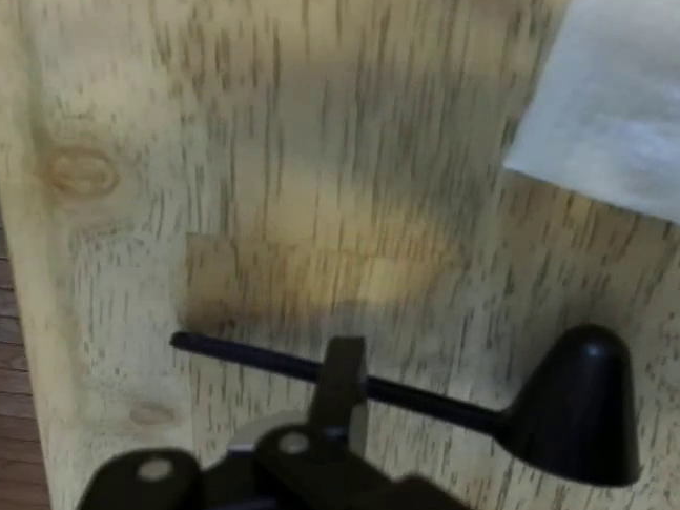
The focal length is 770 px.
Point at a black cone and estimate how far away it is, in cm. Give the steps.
Location: (565, 426)
Edges: (557, 342), (569, 477)
Apparent span = √((569 − 557)² + (477 − 342)²) = 136 px
Real span ≈ 3.2 cm
Distance from the camera = focal length × real span ÷ apparent span = 770 × 3.2 ÷ 136 = 18.1 cm
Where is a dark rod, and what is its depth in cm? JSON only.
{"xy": [415, 400], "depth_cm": 18.7}
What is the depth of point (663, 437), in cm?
20.0
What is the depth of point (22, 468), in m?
1.458
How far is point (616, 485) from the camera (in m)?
0.185
